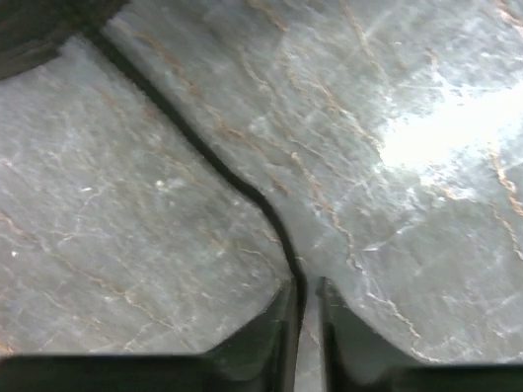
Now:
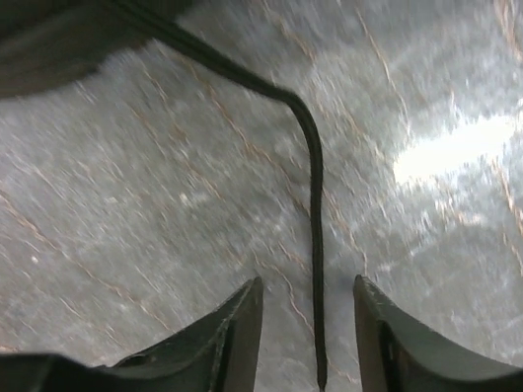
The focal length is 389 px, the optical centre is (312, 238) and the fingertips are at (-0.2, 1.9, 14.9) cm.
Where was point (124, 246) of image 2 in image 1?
[104, 236]
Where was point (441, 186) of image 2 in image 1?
[426, 160]
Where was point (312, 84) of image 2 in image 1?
[284, 57]
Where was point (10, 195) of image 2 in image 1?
out of view
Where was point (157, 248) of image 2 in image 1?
[137, 237]
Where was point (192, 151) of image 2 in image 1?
[165, 134]
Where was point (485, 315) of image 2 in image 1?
[478, 294]
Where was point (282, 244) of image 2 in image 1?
[264, 228]
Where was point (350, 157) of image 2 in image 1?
[329, 134]
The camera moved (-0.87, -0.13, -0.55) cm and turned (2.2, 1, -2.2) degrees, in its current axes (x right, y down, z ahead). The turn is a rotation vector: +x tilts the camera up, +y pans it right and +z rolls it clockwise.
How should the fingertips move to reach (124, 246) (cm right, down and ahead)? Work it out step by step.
Same point in image 1: (104, 236)
Lens distortion: small
With the camera's turn undone = (104, 236) rotated by (-2.2, -1, 2.2) degrees = (95, 243)
Shift in x = 95 - 124 = -29 px
Pixels from centre = 95 - 312 = -217 px
Depth = (focal length * move right - pixels from centre * move ahead) / shift = (389 * (-0.87) - (-217) * (-0.55)) / (-29) = (-338.43 - 119.35) / (-29) = -457.78 / (-29) = 15.8 cm
Right of the camera = (x - centre x) * depth / focal length = (124 - 312) * 15.8 / 389 = -7.6 cm
Down from the camera = (y - centre y) * depth / focal length = (246 - 238) * 15.8 / 389 = 0.3 cm
Offset = (right, down, depth) - fingertips = (-7.6, 0.3, 15.8) - (-0.2, 1.9, 14.9) = (-7.4, -1.6, 0.9) cm
Between the fingers? no
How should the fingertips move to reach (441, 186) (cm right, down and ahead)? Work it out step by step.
Same point in image 1: (426, 160)
Lens distortion: small
With the camera's turn undone = (426, 160) rotated by (-2.2, -1, 2.2) degrees = (421, 180)
Shift in x = 421 - 441 = -20 px
Pixels from centre = 421 - 312 = 109 px
Depth = (focal length * move right - pixels from centre * move ahead) / shift = (389 * (-0.87) - 109 * (-0.55)) / (-20) = (-338.43 - (-59.95)) / (-20) = -278.48 / (-20) = 13.9 cm
Right of the camera = (x - centre x) * depth / focal length = (441 - 312) * 13.9 / 389 = 4.6 cm
Down from the camera = (y - centre y) * depth / focal length = (186 - 238) * 13.9 / 389 = -1.9 cm
Offset = (right, down, depth) - fingertips = (4.6, -1.9, 13.9) - (-0.2, 1.9, 14.9) = (4.8, -3.8, -1.0) cm
Between the fingers? no
